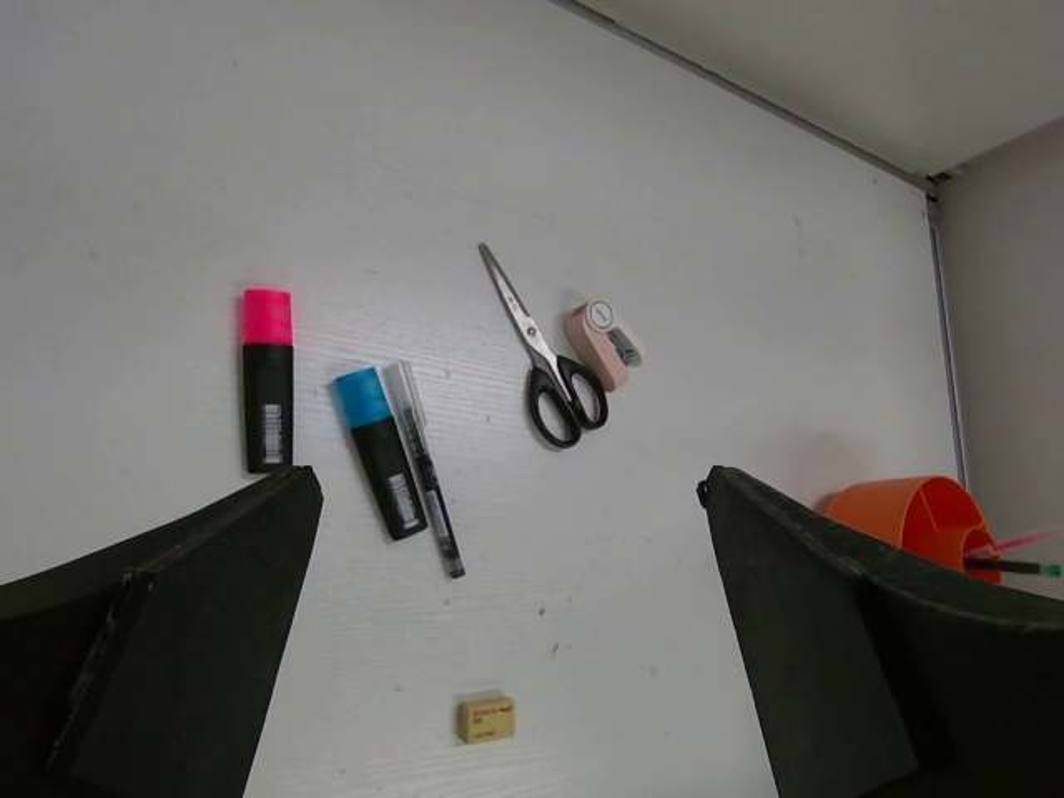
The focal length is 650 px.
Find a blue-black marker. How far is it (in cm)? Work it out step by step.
Location: (368, 411)
Endpoints: (353, 372), (412, 533)
Span in pixels = sqrt((412 - 353)^2 + (533 - 372)^2) = 171 px
Physical span ≈ 10.2 cm
Distance from the camera = focal length * physical span / span in pixels = 650 * 10.2 / 171 = 38.8 cm
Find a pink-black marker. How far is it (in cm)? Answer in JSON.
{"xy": [268, 308], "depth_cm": 36.5}
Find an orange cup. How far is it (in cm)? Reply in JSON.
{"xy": [925, 516], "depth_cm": 54.3}
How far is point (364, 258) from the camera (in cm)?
41.6
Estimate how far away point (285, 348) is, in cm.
36.7
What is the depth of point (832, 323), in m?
0.669
